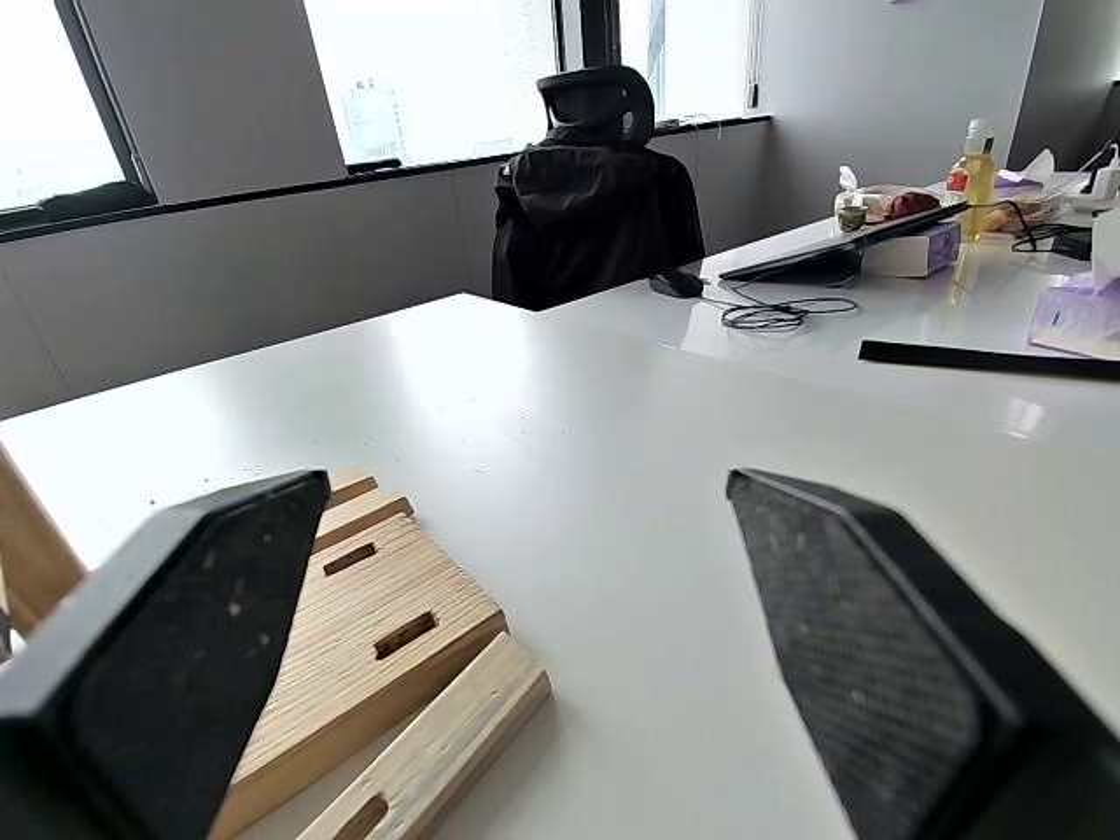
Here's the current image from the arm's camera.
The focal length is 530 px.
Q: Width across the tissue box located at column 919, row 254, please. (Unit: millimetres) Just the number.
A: 63
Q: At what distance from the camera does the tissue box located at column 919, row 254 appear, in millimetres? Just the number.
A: 792
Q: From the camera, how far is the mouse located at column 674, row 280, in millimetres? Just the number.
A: 881
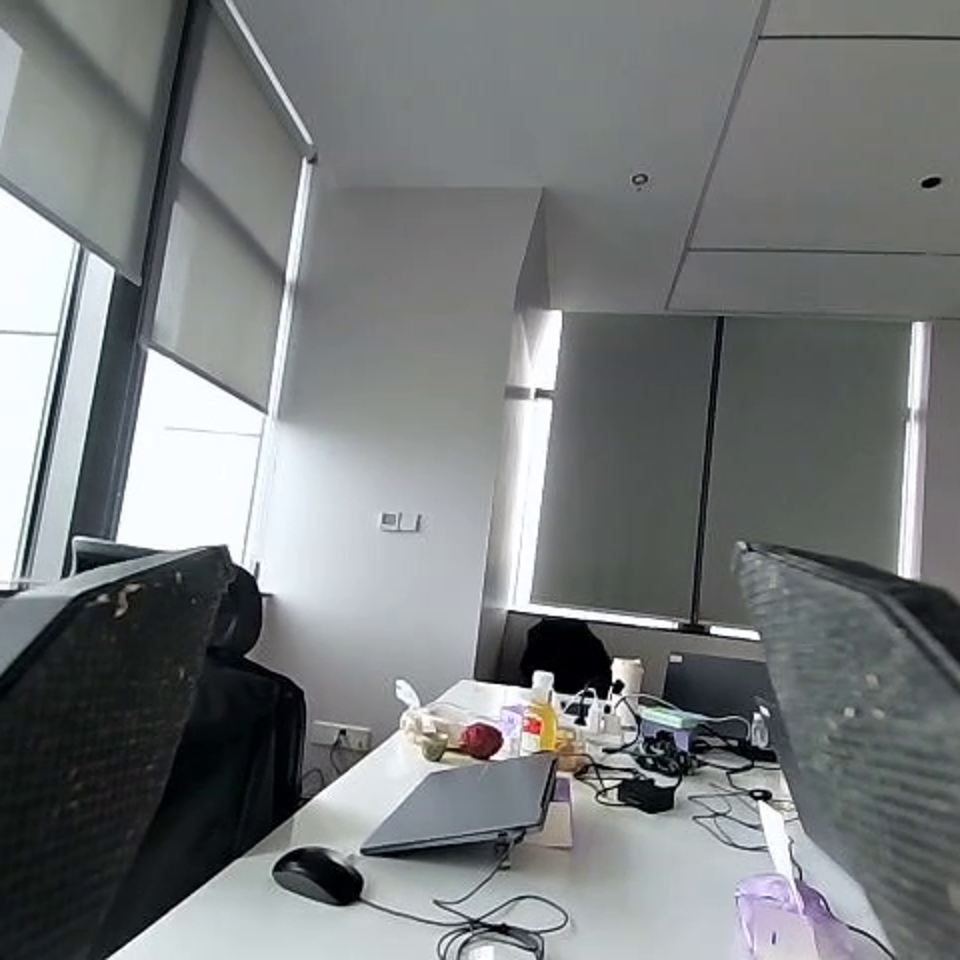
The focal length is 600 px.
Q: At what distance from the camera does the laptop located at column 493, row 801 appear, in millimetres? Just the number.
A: 853
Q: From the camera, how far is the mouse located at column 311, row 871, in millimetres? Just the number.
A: 664
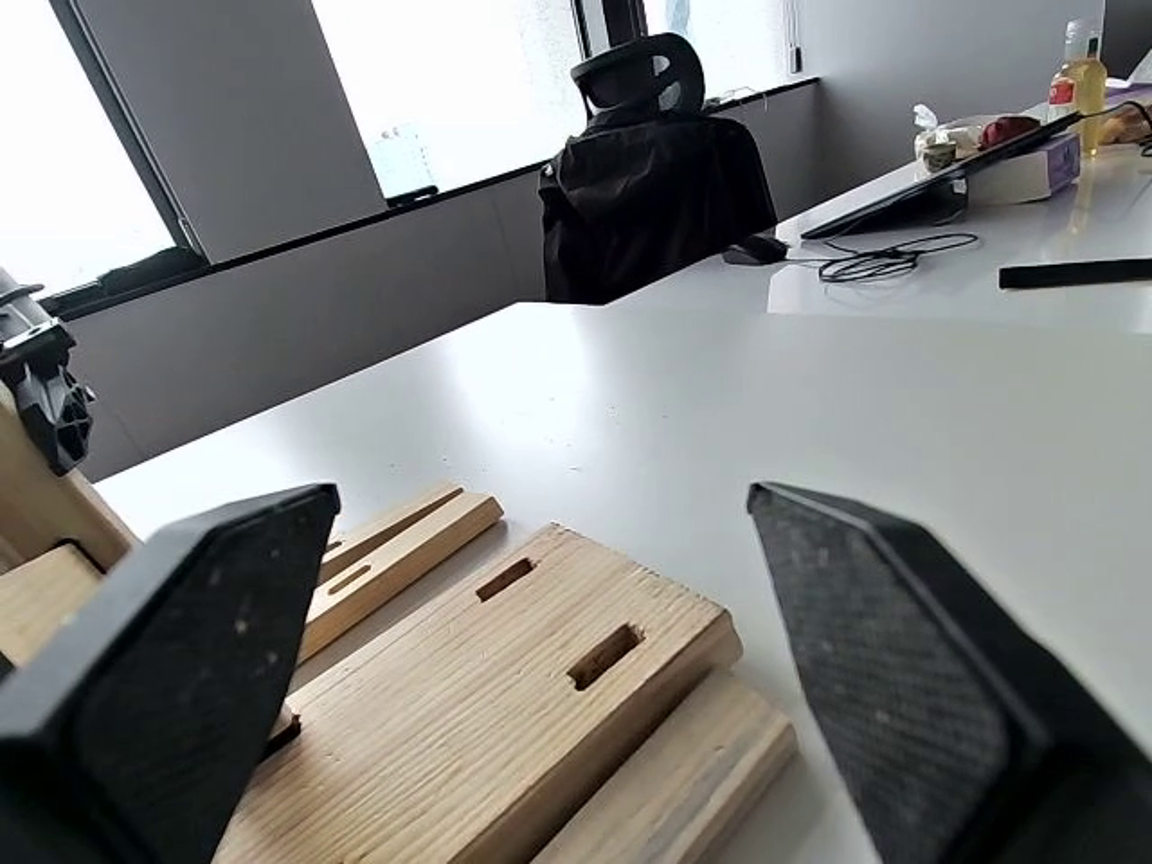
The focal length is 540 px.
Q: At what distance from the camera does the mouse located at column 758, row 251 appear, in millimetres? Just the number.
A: 812
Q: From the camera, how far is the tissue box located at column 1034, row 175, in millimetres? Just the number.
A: 704
